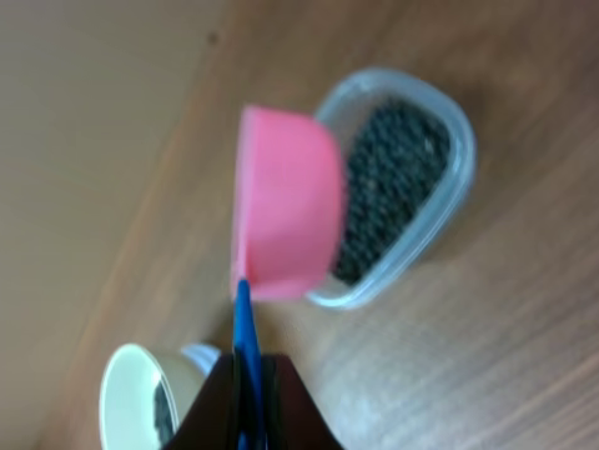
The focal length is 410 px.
Can you see whether pixel x=365, y=408 or pixel x=111, y=315 is farther from the camera?
Options: pixel x=111, y=315 | pixel x=365, y=408
pixel x=111, y=315
Which is the far one, pixel x=398, y=385 or pixel x=195, y=99?
Options: pixel x=195, y=99 | pixel x=398, y=385
pixel x=195, y=99
What's the z-distance of pixel x=433, y=364 from the camera?
Options: 128 centimeters | 32 centimeters | 257 centimeters | 64 centimeters
32 centimeters
Camera-to-pixel x=69, y=29 range?
Options: 75 centimeters | 23 centimeters | 42 centimeters
42 centimeters
